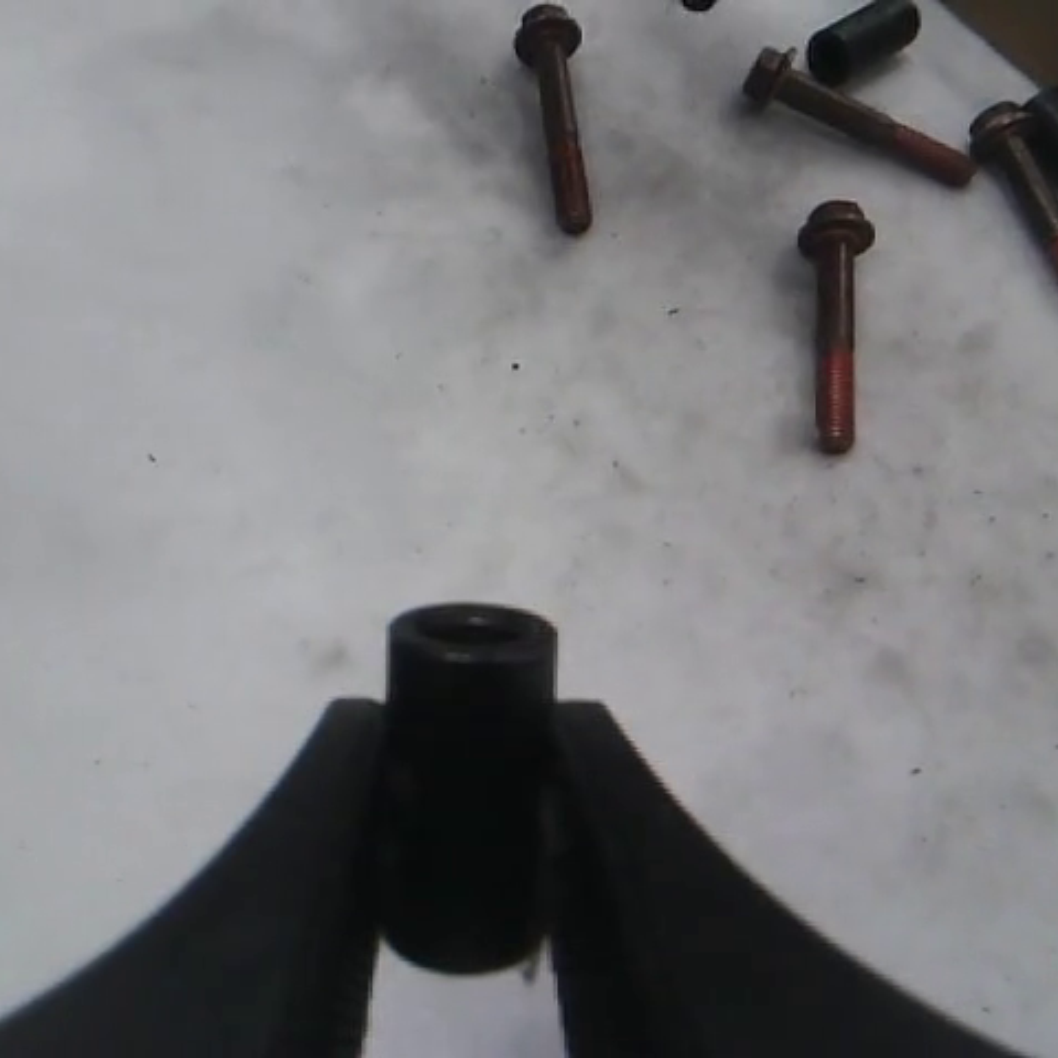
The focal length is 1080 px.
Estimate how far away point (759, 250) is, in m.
0.32
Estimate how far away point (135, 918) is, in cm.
21.9
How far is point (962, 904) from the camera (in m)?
0.24
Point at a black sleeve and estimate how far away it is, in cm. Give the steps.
Position in the image: (472, 772)
Edges: (462, 975), (474, 605)
Apparent size = √((474 - 462)² + (975 - 605)²) = 370 px
True size ≈ 3.7 cm
Distance = focal length · true size / apparent size = 1080 · 3.7 / 370 = 10.8 cm
